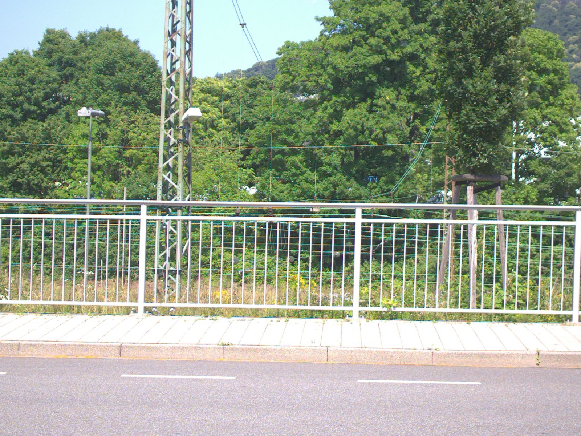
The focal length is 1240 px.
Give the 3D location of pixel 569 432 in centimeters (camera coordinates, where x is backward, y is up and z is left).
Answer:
(-813, -139, -182)

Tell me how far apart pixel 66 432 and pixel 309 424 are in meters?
1.60

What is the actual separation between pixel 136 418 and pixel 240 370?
2.72 m

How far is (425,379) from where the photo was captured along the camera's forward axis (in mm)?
10758

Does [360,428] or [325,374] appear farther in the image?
[325,374]

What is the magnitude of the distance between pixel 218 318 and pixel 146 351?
2.05m

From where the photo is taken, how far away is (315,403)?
9.37 metres

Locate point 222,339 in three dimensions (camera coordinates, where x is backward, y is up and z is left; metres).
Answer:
(-12.36, -1.20, 0.67)

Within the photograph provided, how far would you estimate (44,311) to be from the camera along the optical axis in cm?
1526

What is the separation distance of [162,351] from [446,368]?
273 cm

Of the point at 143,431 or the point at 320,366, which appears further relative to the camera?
the point at 320,366

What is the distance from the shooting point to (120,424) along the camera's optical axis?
8165mm

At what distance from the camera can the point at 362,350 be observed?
12038 millimetres

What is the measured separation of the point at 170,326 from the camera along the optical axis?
43.4 feet

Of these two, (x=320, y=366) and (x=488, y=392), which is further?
(x=320, y=366)

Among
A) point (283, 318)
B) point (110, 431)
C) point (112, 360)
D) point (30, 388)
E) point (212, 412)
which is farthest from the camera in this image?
point (283, 318)

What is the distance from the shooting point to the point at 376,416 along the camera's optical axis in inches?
340

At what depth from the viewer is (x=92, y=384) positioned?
33.0 ft

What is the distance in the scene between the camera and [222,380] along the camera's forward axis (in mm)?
10439

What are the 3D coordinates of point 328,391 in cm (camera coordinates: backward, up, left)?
(-990, -137, -30)

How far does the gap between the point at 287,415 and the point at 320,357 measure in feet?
10.6

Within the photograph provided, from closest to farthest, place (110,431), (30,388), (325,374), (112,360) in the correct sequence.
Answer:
(110,431), (30,388), (325,374), (112,360)

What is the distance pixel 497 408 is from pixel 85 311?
7.15m
